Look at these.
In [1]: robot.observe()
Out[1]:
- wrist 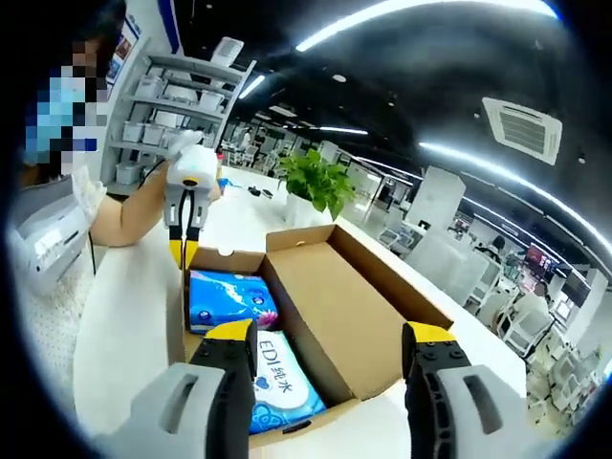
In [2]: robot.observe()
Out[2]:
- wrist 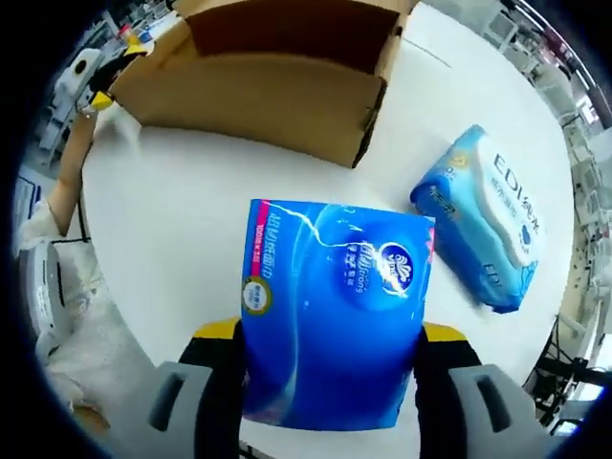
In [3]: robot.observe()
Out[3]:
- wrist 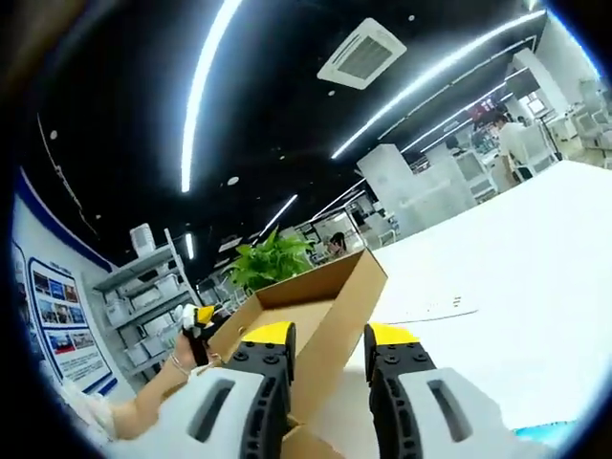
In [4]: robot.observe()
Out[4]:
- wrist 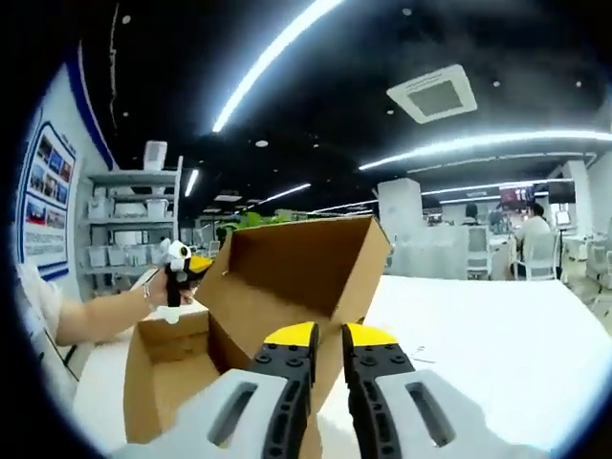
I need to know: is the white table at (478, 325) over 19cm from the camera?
Yes.
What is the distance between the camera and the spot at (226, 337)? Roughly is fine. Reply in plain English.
That's 24cm.
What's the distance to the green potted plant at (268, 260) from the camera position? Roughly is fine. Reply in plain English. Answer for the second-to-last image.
Approximately 74cm.
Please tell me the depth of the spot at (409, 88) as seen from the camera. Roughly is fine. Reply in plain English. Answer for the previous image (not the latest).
262cm, roughly.
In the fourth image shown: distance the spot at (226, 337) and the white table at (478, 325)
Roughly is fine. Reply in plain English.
Around 51cm, point to point.
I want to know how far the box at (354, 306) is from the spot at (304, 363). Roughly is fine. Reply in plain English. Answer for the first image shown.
Estimated: 11cm.
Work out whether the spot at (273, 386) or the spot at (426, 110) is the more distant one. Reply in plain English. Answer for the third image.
I'd go with the spot at (426, 110).
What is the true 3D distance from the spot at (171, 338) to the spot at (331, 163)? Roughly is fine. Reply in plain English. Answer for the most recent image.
They're about 423cm apart.
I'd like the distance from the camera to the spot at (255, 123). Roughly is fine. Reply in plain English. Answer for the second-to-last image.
Looks like 221cm.
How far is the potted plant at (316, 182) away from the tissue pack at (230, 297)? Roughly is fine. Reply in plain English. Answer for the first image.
It's about 60cm.
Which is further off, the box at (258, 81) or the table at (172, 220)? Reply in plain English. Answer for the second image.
The table.
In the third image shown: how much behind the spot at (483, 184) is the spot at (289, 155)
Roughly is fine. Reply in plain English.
Depth difference is 179cm.
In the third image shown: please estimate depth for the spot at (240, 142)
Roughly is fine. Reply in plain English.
Around 239cm.
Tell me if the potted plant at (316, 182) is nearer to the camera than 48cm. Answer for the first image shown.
No.
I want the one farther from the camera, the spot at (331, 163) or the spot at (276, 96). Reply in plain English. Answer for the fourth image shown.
The farther one is the spot at (331, 163).
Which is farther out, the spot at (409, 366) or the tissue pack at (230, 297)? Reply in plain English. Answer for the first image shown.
That's the tissue pack at (230, 297).
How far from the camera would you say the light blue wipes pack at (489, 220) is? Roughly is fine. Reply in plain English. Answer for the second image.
Close to 10cm.
